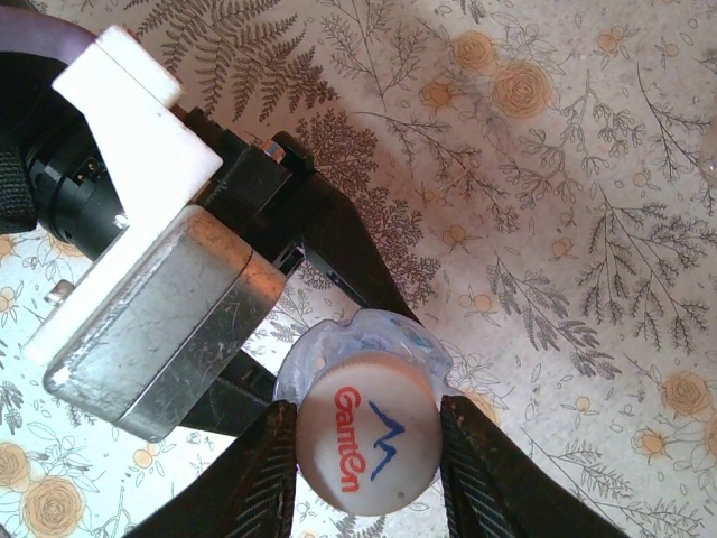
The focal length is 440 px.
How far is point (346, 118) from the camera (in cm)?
28.6
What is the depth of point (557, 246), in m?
0.278
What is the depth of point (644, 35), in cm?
28.5
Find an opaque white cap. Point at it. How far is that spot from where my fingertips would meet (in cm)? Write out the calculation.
Where the fingertips would meet: at (369, 419), depth ≈ 9.6 cm
Opaque white cap: at (369, 448), depth ≈ 9.1 cm
Forward = object depth - fingertip depth = 9.1 - 9.6 = -0.5 cm
Right of the fingertips ≈ 0.0 cm
Down from the fingertips ≈ 0.5 cm
Distance = sqrt(forward^2 + right^2 + down^2) = sqrt((-0.5)^2 + 0.0^2 + 0.5^2) = 0.7 cm
